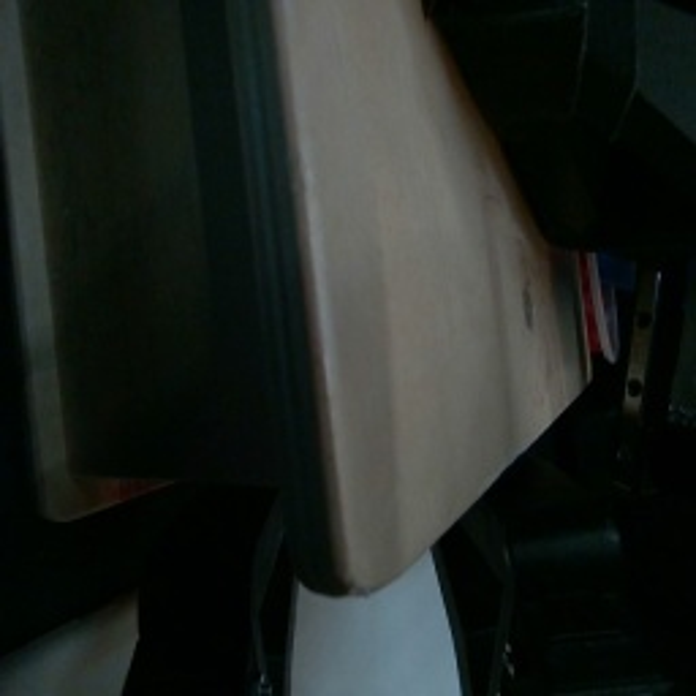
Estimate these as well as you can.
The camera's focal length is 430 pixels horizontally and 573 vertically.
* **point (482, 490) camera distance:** 7.7 centimetres
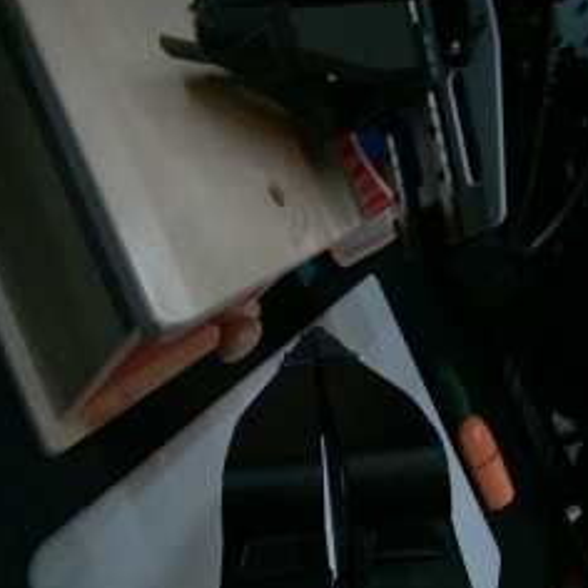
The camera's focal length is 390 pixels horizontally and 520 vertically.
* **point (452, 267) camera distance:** 45.3 centimetres
